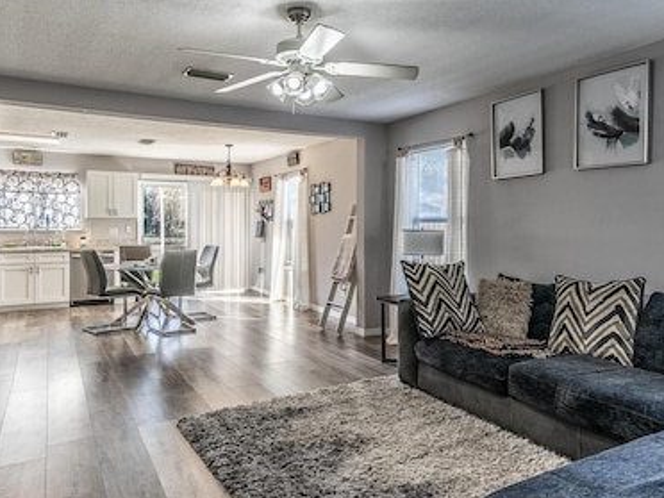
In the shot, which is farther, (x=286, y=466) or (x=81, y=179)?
(x=81, y=179)

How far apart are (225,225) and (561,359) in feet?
24.1

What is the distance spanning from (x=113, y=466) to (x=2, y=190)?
6.54 meters

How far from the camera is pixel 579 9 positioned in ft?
8.77

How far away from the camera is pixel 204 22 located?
284 cm

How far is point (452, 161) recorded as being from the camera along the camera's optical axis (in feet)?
15.7

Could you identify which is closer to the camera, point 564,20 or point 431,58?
point 564,20

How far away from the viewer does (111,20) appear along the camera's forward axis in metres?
2.82

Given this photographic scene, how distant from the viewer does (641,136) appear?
3.25 m

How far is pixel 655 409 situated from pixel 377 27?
2.40 metres

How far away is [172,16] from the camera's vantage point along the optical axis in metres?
2.77

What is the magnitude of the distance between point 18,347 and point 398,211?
4.06 meters

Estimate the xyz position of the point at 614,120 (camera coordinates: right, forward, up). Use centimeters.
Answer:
(193, 343, 88)

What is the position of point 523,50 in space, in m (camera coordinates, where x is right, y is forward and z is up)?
(1.28, 3.34, 1.33)

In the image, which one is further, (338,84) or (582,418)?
(338,84)

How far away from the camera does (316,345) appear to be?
5.27 m

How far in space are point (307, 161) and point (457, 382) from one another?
4801mm

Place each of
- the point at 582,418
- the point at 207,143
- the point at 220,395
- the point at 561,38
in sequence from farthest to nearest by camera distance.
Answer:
the point at 207,143
the point at 220,395
the point at 561,38
the point at 582,418

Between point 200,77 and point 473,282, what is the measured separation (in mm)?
2936

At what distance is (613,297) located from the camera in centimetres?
316

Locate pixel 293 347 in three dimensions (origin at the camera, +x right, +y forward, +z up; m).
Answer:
(-0.38, 5.18, -0.97)

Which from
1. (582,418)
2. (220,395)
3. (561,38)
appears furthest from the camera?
(220,395)

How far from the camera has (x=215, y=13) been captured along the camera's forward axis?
107 inches
